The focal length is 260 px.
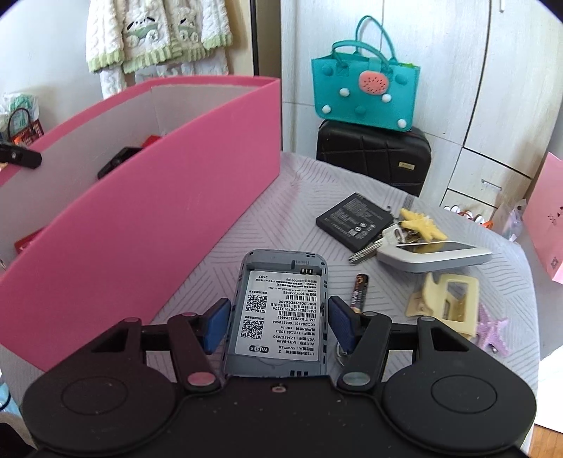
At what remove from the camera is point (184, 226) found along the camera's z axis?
0.557 feet

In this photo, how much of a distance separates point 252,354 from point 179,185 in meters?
0.10

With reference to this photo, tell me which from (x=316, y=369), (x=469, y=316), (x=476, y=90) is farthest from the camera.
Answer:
(x=476, y=90)

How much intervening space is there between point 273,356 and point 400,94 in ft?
2.42

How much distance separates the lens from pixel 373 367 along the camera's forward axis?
60 millimetres

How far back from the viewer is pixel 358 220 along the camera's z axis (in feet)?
0.76

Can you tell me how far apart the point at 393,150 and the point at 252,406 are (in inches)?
29.90

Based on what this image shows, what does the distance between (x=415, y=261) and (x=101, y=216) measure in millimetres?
185

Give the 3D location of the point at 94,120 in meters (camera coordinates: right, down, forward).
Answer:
(-0.220, -0.149, 0.233)

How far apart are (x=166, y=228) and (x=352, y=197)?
18.1cm

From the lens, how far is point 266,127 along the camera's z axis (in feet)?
0.72

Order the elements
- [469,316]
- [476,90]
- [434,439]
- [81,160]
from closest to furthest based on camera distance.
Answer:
[434,439] < [469,316] < [81,160] < [476,90]

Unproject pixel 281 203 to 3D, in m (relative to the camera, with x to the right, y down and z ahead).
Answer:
(0.004, -0.041, 0.257)

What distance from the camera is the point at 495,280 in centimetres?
18.8

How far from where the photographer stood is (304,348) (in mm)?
121

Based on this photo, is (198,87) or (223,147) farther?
(198,87)

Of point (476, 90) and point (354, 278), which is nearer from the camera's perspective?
point (354, 278)

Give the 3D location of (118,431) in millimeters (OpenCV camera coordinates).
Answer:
(-32, 37, 35)

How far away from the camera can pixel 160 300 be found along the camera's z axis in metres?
0.17

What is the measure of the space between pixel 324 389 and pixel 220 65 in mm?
1234

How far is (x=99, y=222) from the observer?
10.6 centimetres

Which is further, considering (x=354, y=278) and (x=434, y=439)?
(x=354, y=278)

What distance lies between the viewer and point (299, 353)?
0.12 meters
